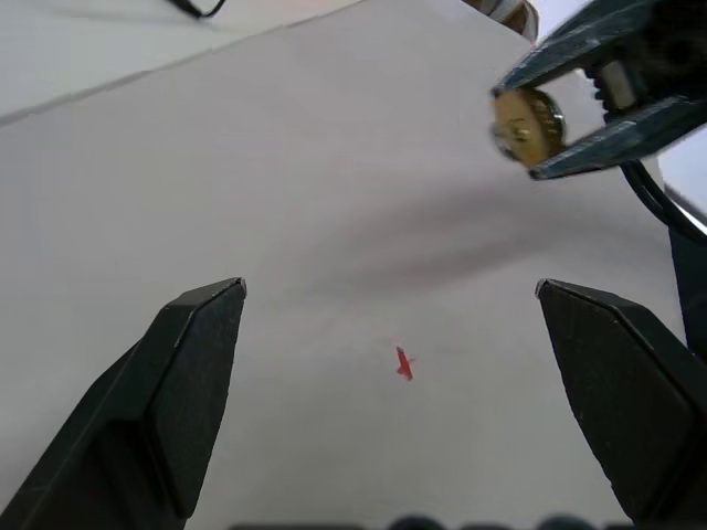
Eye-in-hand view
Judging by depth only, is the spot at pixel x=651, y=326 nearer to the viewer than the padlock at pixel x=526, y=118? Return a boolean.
True
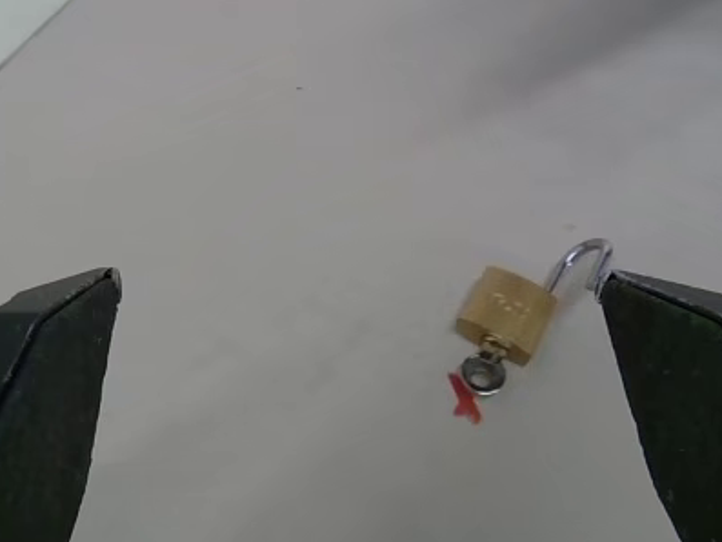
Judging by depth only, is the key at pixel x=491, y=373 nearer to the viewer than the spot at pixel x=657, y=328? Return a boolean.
False
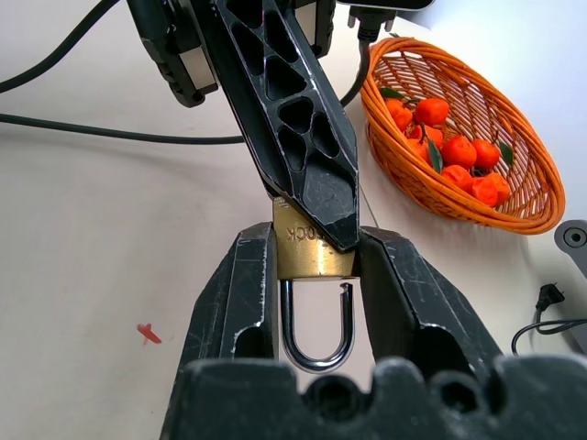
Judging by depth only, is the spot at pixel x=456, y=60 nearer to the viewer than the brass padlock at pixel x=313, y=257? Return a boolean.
False
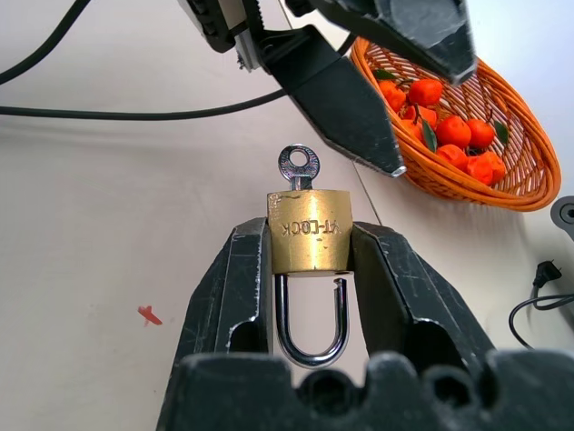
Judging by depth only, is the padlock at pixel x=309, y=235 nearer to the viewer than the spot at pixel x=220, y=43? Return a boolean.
True
